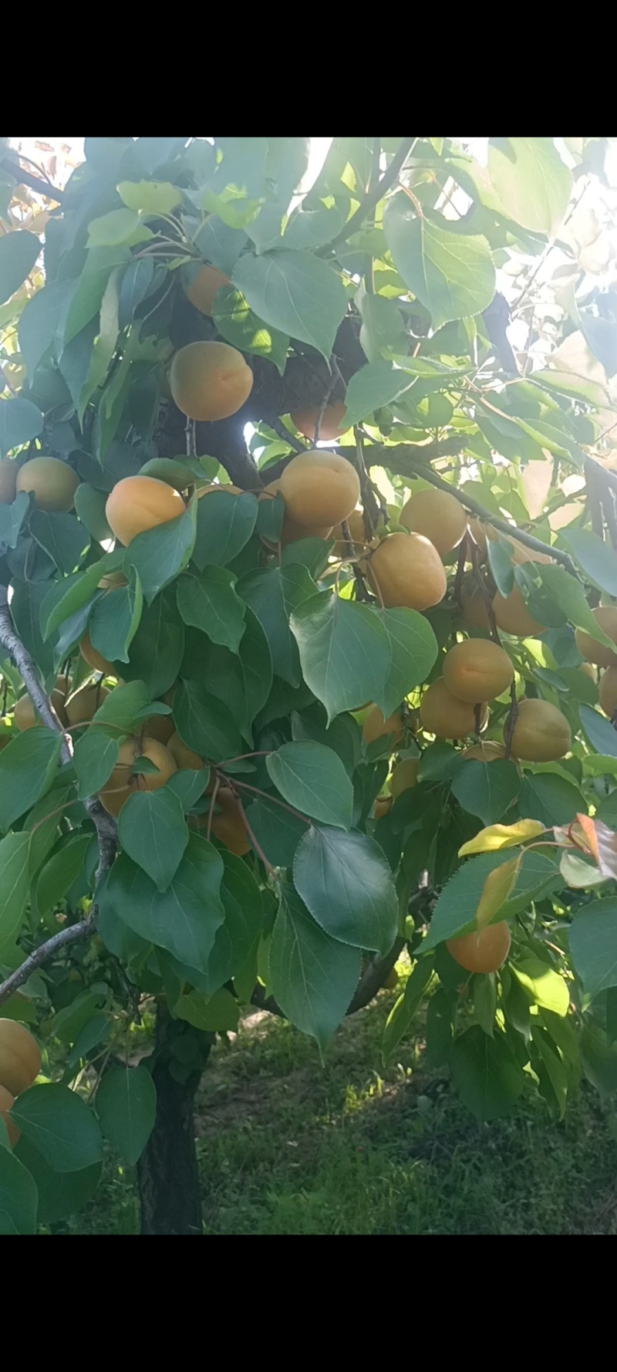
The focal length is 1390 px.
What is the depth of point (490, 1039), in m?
1.010
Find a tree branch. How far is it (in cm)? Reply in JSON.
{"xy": [468, 501], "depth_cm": 87.2}
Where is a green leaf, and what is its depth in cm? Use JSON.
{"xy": [310, 970], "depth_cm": 73.2}
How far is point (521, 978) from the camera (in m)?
1.015
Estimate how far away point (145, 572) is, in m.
0.717
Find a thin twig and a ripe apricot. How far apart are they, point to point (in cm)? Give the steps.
Thin twig: at (375, 194), depth ~ 72.5 cm
Ripe apricot: at (210, 380), depth ~ 77.9 cm
Gap in the image plane ~ 12.4 cm
Depth gap = 77.9 - 72.5 = 5.4 cm
Total distance = sqrt(gap in the image plane**2 + depth gap**2) = sqrt(12.4**2 + 5.4**2) = 13.5 cm
